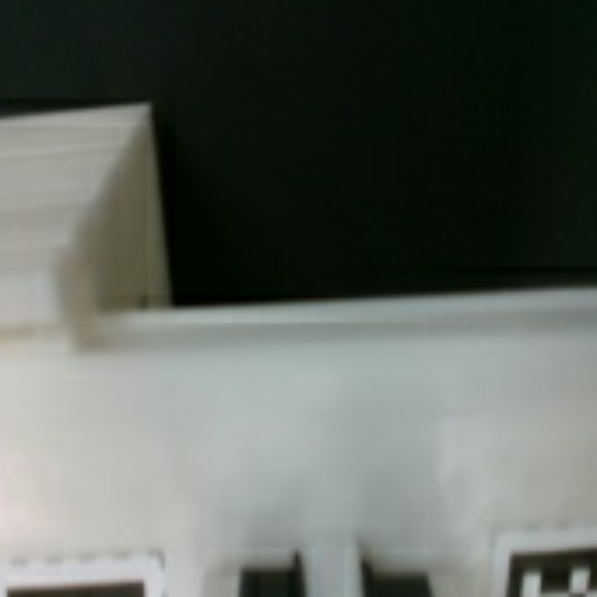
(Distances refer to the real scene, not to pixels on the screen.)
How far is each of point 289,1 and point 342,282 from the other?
0.126 ft

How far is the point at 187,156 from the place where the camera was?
126 mm

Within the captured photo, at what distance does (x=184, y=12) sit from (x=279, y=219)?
0.03 metres

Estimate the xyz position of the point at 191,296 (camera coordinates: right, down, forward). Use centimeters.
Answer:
(-2.6, 0.0, 13.3)

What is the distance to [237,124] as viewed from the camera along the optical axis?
124 millimetres

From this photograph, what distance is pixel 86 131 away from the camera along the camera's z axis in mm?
122

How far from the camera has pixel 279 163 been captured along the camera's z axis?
12.7 centimetres

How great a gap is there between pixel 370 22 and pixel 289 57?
1.8 centimetres

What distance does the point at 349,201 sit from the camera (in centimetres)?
12.9

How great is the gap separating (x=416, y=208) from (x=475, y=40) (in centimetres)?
2.4

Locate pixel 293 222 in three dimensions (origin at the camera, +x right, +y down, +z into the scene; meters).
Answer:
(-0.001, -0.010, 0.130)

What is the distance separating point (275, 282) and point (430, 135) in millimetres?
40

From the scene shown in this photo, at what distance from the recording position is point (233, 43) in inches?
4.75

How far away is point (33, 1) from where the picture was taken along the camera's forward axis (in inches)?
4.63

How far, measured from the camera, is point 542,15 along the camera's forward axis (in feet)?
0.40

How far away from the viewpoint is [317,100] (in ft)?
0.41

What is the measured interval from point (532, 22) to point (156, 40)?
0.266ft

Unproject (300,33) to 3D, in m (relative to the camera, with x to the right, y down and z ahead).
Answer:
(0.000, -0.032, 0.121)
